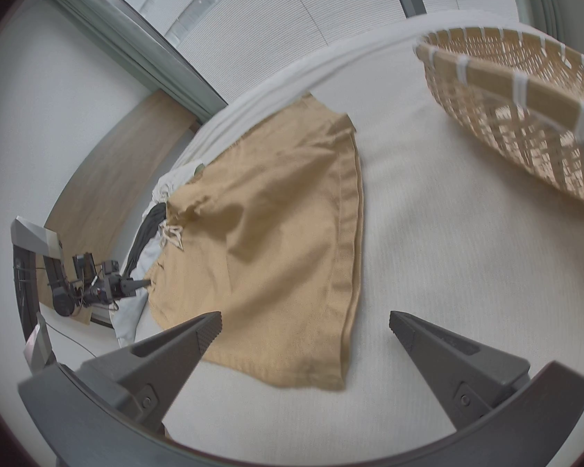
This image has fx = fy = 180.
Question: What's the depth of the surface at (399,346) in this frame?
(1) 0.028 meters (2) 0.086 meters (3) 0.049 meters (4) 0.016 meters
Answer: (2) 0.086 meters

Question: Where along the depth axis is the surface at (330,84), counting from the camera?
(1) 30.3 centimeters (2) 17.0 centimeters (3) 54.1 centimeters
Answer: (1) 30.3 centimeters

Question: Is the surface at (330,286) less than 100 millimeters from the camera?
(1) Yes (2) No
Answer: (2) No

